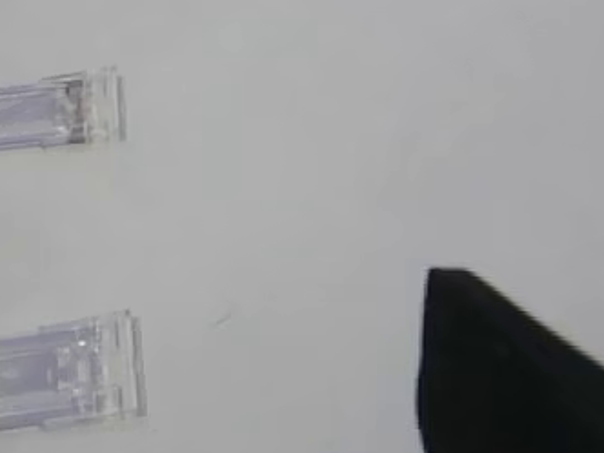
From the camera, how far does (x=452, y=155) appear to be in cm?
39.8

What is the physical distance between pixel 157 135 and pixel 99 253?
0.207 feet

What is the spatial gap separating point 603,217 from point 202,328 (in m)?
0.175

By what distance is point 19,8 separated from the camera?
0.421 m

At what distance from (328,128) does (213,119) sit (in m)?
0.052

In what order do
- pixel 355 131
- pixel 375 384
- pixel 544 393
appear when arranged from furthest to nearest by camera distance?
pixel 355 131 → pixel 375 384 → pixel 544 393

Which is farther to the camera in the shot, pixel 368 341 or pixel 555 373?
pixel 368 341

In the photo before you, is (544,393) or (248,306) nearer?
(544,393)

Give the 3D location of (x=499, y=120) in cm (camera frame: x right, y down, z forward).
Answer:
(8.8, -4.8, 41.0)

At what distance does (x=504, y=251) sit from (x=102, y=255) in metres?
0.163

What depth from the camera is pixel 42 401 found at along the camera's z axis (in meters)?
0.323

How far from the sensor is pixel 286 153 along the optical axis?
389 millimetres

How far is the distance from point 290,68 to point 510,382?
13.09 inches

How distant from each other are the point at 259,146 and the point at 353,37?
0.083m

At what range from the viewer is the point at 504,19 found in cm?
44.5

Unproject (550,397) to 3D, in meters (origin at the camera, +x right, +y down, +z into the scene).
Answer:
(0.023, 0.016, 0.090)

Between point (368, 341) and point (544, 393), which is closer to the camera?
point (544, 393)

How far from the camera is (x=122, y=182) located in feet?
1.227

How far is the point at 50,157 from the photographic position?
0.376m

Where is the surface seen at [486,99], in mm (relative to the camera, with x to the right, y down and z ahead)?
(84, -59, 417)

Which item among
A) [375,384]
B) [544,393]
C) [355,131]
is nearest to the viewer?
[544,393]

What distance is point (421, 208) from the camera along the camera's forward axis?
0.382 m

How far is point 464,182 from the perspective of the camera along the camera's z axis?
39.1 cm
